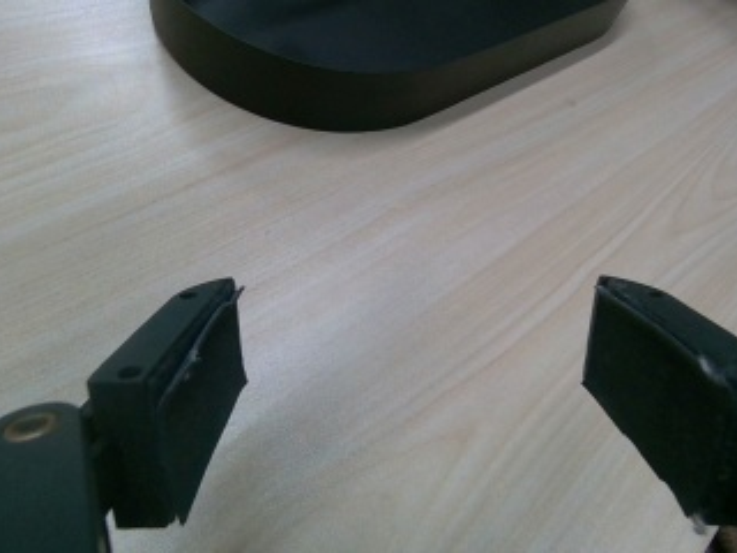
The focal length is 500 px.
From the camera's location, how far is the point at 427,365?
159mm

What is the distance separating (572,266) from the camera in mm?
195

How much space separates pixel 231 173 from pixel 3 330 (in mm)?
85

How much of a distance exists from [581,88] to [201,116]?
191 mm

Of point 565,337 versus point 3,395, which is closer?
point 3,395

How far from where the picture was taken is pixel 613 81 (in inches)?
10.66

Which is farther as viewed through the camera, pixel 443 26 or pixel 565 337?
pixel 443 26

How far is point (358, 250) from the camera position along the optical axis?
176mm

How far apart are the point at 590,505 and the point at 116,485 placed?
0.135 metres

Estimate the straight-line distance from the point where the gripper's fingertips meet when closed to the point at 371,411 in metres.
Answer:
0.048

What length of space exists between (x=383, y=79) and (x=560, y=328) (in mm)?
111

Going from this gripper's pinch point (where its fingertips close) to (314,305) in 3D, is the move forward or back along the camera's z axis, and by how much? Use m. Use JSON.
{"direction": "forward", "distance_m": 0.047}

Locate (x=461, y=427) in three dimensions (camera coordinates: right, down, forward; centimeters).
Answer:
(2.8, 4.6, 15.2)

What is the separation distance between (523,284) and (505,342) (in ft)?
0.087

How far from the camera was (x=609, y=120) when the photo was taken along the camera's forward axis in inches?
9.88

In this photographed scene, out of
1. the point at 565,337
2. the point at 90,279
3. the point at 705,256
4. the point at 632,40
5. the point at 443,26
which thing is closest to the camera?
the point at 90,279

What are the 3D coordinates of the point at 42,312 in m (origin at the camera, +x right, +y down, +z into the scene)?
(-0.093, 0.010, 0.141)

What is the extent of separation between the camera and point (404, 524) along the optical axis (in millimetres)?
134

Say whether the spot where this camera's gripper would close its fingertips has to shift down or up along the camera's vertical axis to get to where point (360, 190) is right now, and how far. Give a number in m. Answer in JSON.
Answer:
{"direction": "up", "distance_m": 0.040}

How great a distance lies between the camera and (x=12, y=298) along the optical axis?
14.1cm

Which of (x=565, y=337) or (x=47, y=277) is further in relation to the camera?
(x=565, y=337)

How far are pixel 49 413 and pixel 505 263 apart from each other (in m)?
0.156

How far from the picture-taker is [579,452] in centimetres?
15.6

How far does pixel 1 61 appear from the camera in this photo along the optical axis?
182 mm

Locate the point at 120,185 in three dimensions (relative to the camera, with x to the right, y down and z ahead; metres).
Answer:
(-0.083, -0.031, 0.167)

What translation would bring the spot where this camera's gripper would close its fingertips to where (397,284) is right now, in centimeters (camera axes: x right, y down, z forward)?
(0.1, -0.5, 5.9)

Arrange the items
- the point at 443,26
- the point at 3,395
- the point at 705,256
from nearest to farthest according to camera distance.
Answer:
the point at 3,395 < the point at 705,256 < the point at 443,26
